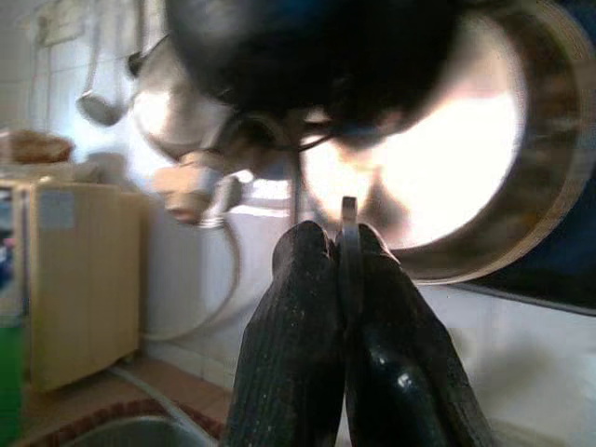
* **less depth (the spot at column 171, row 352 vs the spot at column 457, row 180):** spot at column 457, row 180
* **the spot at column 534, row 312 distance to camera (m):** 0.357
* **farther target (the spot at column 194, row 412, the spot at column 412, row 169):** spot at column 194, row 412
* **the spot at column 534, row 312 → the spot at column 78, row 111 length (m):** 0.782
* **the spot at column 78, row 111 farther than the spot at column 493, row 169 by (m):** 0.413
